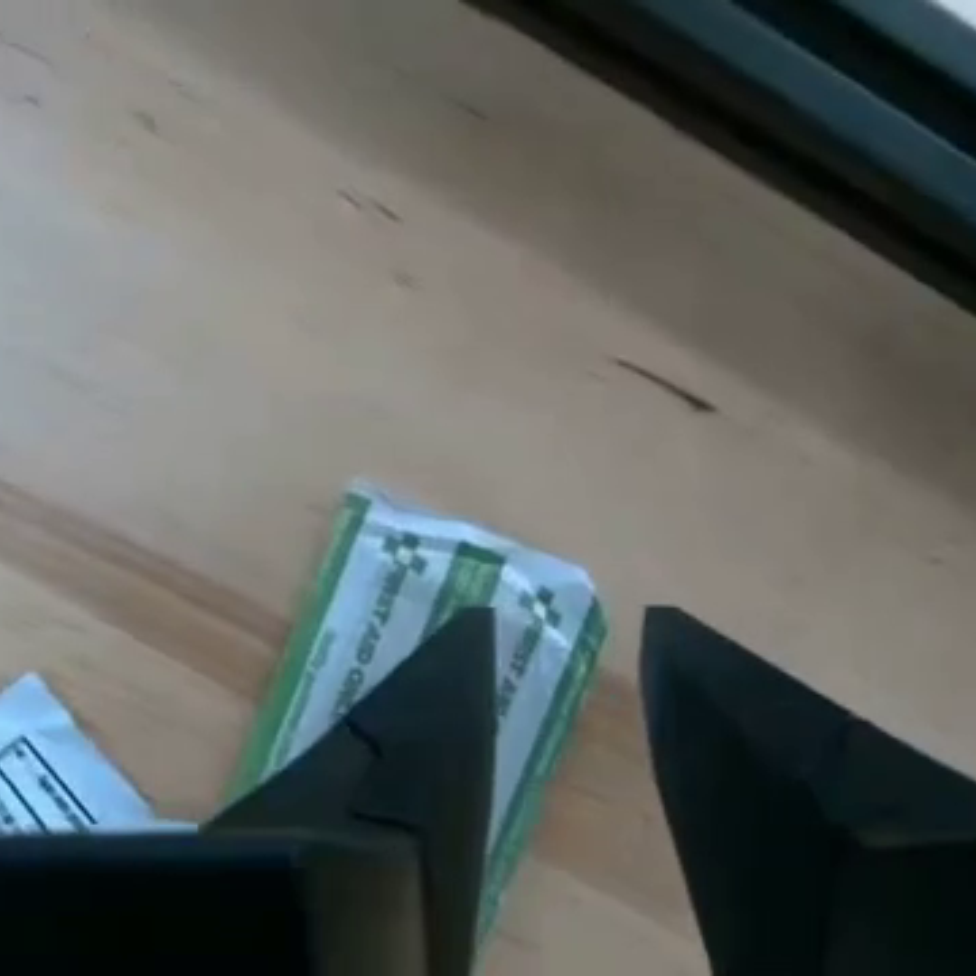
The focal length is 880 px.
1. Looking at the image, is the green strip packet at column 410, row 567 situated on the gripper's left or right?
Left
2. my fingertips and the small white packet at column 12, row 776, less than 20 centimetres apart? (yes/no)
Yes
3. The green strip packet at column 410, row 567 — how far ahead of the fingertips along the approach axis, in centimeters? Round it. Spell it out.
One centimetre
